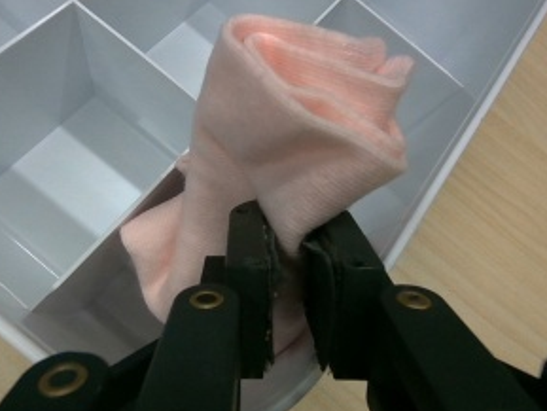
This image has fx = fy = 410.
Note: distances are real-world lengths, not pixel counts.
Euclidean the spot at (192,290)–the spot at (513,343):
18.9 cm
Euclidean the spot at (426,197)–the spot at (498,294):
12.5 cm
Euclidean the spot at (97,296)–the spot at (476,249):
17.8 cm
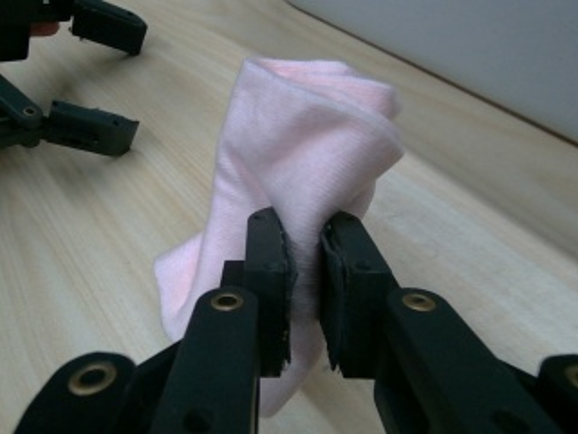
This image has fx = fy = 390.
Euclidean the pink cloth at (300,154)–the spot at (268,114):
1.1 cm
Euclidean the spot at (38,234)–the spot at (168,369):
16.8 cm
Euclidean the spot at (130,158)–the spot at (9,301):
9.0 cm
